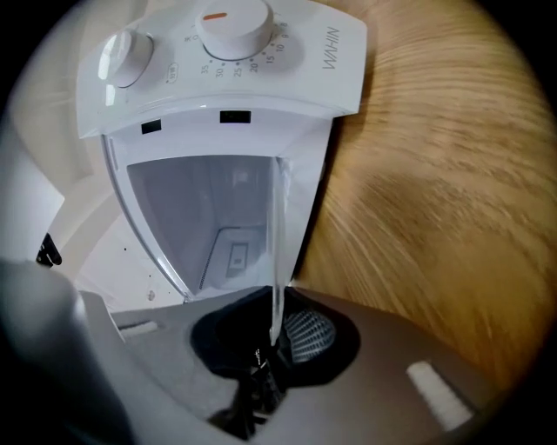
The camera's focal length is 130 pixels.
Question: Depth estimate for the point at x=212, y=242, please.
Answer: 36.9 cm.

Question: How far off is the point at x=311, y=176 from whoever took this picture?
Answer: 11.7 cm.

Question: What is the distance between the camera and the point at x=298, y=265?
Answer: 21.4 cm.

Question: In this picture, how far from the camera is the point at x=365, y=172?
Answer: 7.6 cm.

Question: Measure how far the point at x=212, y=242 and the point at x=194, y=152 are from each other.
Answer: 32.8 cm.

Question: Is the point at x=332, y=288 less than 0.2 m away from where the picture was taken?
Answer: Yes.

